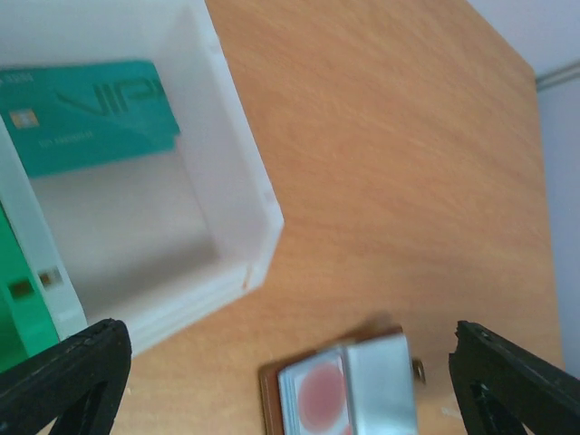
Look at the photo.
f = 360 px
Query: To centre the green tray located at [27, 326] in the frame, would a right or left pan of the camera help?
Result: Left
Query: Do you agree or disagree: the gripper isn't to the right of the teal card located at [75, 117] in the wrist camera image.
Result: Disagree
